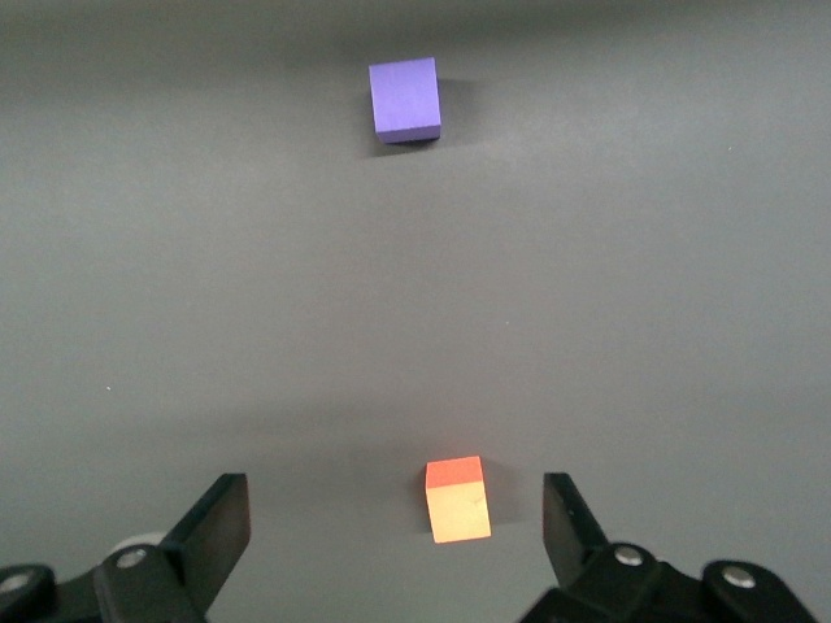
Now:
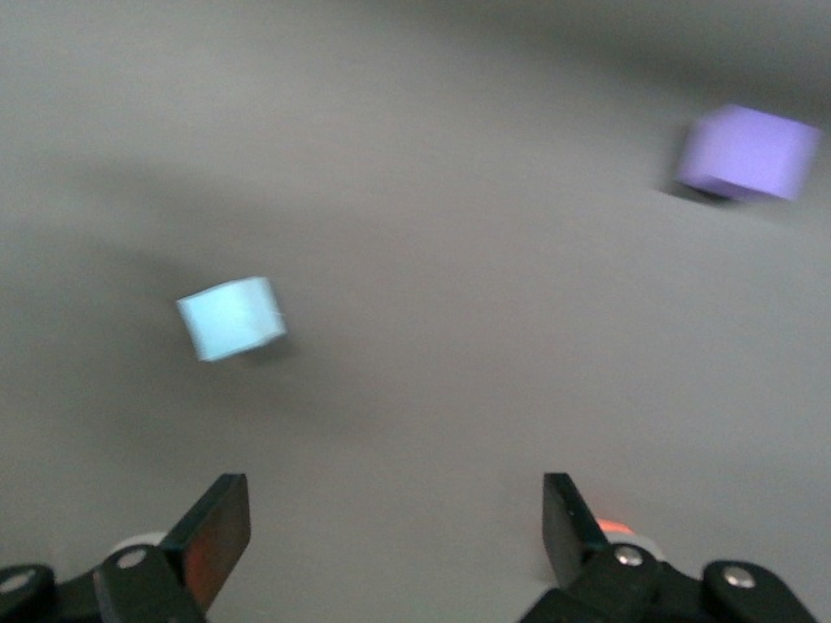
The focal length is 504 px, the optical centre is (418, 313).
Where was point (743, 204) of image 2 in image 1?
[441, 139]
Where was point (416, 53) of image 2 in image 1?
[116, 125]
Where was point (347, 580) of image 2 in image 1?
[259, 593]
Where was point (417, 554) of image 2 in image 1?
[306, 548]
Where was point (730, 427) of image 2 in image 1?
[520, 335]
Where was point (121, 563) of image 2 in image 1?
on the gripper
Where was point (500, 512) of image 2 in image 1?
[359, 484]
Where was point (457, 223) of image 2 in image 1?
[212, 252]
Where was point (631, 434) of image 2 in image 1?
[438, 373]
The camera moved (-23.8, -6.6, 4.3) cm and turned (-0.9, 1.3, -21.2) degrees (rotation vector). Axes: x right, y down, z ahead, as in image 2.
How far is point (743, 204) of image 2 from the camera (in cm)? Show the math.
Match in image 1: (441, 139)
Lens distortion: small
Corrected for the turn = (441, 139) rotated by (0.9, -1.3, 21.2) degrees = (493, 149)
Parallax in x = 493 - 743 = -250 px
Pixels from centre = 493 - 418 = 75 px
Depth = (focal length · move right - pixels from centre · move ahead) / parallax = (504 · (-23.8) - 75 · 4.3) / (-250) = (-11995.2 - 322.5) / (-250) = -12317.7 / (-250) = 49.3 cm
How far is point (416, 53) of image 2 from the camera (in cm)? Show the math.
Match in image 1: (116, 125)
Lens distortion: small
Corrected for the turn = (116, 125) rotated by (0.9, -1.3, 21.2) degrees = (190, 13)
Parallax in x = 190 - 416 = -226 px
Pixels from centre = 190 - 418 = -228 px
Depth = (focal length · move right - pixels from centre · move ahead) / parallax = (504 · (-23.8) - (-228) · 4.3) / (-226) = (-11995.2 - (-980.4)) / (-226) = -11014.8 / (-226) = 48.7 cm
